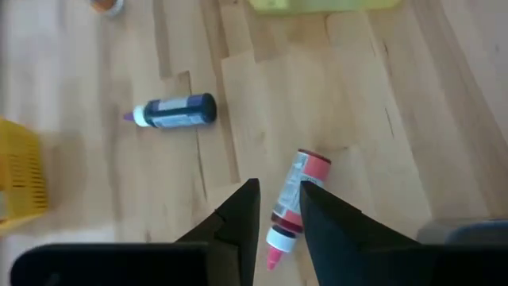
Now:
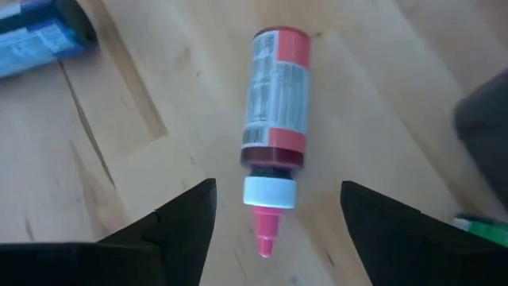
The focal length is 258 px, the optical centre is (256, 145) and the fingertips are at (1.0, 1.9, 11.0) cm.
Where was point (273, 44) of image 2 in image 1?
[304, 162]
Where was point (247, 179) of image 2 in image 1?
[270, 229]
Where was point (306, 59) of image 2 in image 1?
[324, 175]
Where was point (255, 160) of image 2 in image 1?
[276, 222]
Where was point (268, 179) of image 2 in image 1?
[280, 235]
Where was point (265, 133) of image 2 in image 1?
[284, 211]
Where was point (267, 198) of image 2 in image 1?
[277, 244]
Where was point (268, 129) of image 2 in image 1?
[286, 209]
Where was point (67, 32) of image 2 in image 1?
[202, 117]
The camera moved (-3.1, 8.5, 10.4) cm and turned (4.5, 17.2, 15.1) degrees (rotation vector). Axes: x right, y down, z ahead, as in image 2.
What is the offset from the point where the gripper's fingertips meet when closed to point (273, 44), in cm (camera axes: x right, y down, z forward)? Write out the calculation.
In image 1: (304, 162)
Lens distortion: small
With the camera's turn undone = (304, 162) rotated by (-4.5, -17.2, -15.1) degrees = (232, 179)
Disparity in y = 179 - 44 = 135 px
Pixels from centre = 179 - 145 = 34 px
Depth = (focal length * move down - pixels from centre * move ahead) / disparity = (258 * 8.5 - 34 * 10.4) / 135 = (2193 - 353.6) / 135 = 1839.4 / 135 = 13.6 cm
Right of the camera = (x - centre x) * depth / focal length = (273 - 256) * 13.6 / 258 = 0.9 cm
Down from the camera = (y - centre y) * depth / focal length = (44 - 145) * 13.6 / 258 = -5.3 cm
Offset = (right, down, depth) - fingertips = (0.9, -5.3, 13.6) - (1.0, 1.9, 11.0) = (-0.1, -7.2, 2.6) cm
Would the fingertips close on that exact spot? no
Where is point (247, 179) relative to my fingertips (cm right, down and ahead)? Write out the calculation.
In image 1: (270, 229)
Lens distortion: small
With the camera's turn undone = (270, 229) rotated by (-4.5, -17.2, -15.1) degrees = (217, 257)
Disparity in y = 257 - 179 = 78 px
Pixels from centre = 257 - 145 = 112 px
Depth = (focal length * move down - pixels from centre * move ahead) / disparity = (258 * 8.5 - 112 * 10.4) / 78 = (2193 - 1164.8) / 78 = 1028.2 / 78 = 13.2 cm
Right of the camera = (x - centre x) * depth / focal length = (247 - 256) * 13.2 / 258 = -0.5 cm
Down from the camera = (y - centre y) * depth / focal length = (179 - 145) * 13.2 / 258 = 1.7 cm
Offset = (right, down, depth) - fingertips = (-0.5, 1.7, 13.2) - (1.0, 1.9, 11.0) = (-1.5, -0.2, 2.2) cm
Would the fingertips close on that exact spot? no
